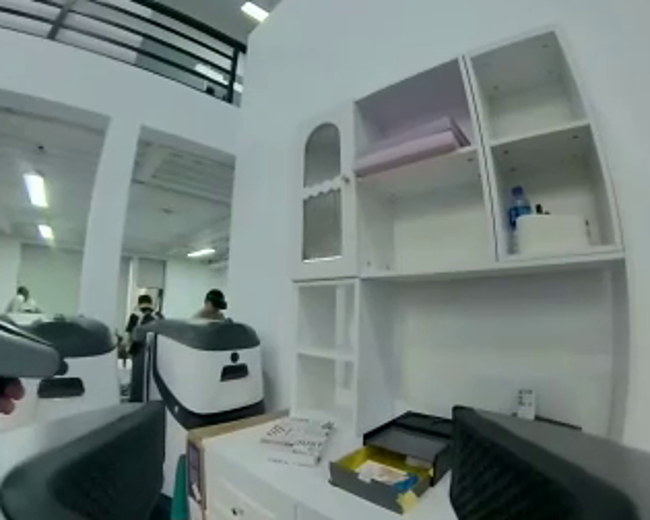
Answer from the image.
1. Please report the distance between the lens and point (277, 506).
Around 0.590 m.
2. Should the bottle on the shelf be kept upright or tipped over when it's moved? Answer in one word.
Upright
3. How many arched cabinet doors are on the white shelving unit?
There is one arched cabinet door.
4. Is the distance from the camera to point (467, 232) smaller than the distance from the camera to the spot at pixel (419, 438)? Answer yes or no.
No.
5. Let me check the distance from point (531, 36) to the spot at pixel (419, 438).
Around 1.157 m.
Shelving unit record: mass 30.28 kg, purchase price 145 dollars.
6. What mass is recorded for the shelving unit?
30.28 kg
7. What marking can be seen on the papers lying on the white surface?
The papers have dark printed lettering on them.
